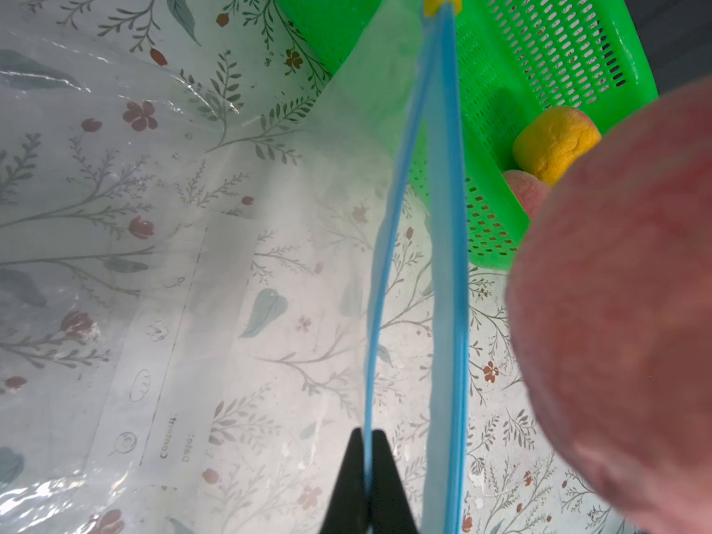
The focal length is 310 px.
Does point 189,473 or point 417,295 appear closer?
point 189,473

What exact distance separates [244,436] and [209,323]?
0.066 meters

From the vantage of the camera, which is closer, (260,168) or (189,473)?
(189,473)

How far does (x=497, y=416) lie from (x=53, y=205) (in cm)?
33.9

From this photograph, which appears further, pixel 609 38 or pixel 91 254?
pixel 609 38

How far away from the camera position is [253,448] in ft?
0.621

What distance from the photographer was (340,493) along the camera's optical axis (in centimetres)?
7.0

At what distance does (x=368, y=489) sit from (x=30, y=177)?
0.204m

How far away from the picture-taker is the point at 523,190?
8.93 inches

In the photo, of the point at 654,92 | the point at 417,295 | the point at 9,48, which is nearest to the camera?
the point at 9,48

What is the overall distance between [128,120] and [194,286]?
0.305 ft

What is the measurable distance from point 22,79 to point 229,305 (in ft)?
0.467

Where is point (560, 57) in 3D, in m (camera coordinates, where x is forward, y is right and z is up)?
(0.300, 0.204, 0.195)

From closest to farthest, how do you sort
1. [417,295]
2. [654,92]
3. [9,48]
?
1. [9,48]
2. [417,295]
3. [654,92]

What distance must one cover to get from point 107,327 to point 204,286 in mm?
48

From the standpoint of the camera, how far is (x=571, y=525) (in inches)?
12.06

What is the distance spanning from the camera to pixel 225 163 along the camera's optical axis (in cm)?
19.9

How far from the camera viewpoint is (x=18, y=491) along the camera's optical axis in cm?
14.7

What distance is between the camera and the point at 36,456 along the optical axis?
150 millimetres

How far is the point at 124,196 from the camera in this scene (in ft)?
0.575

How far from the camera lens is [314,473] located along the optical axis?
0.665 ft

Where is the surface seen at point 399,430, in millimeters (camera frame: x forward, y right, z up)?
(233, 33, -115)

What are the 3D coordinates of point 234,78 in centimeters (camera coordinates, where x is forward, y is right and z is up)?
(20.7, -7.9, 11.4)
